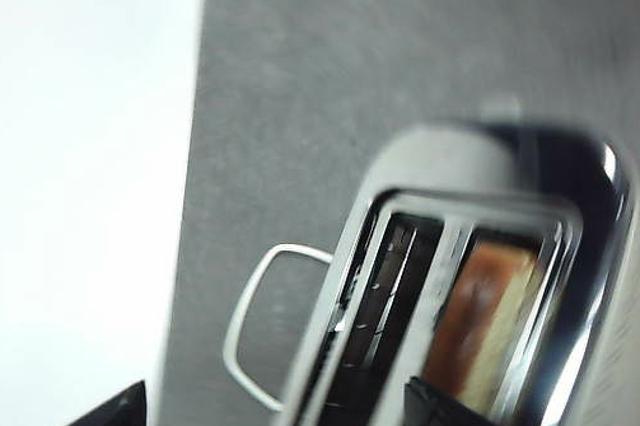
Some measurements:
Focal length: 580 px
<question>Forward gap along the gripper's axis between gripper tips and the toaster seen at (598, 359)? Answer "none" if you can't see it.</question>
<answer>4.9 inches</answer>
